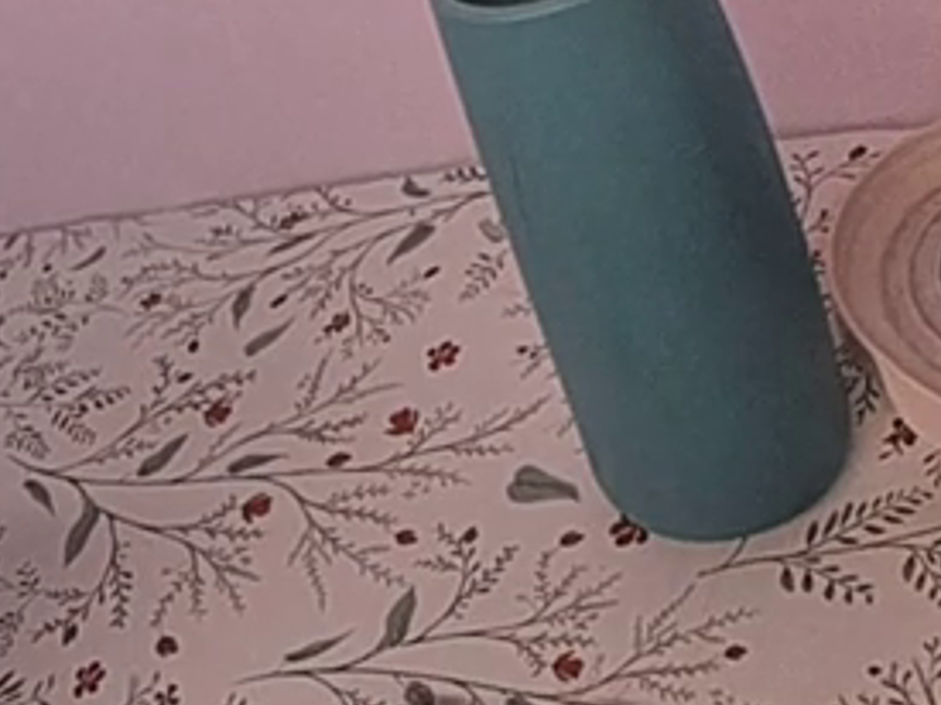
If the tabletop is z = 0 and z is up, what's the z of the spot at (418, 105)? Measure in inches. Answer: 1.7 inches
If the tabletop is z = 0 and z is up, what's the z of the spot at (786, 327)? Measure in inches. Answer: 3.4 inches
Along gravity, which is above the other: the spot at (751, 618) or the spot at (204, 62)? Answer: the spot at (204, 62)
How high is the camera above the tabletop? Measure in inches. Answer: 13.3 inches
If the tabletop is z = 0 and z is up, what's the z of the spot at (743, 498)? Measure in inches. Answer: 1.0 inches
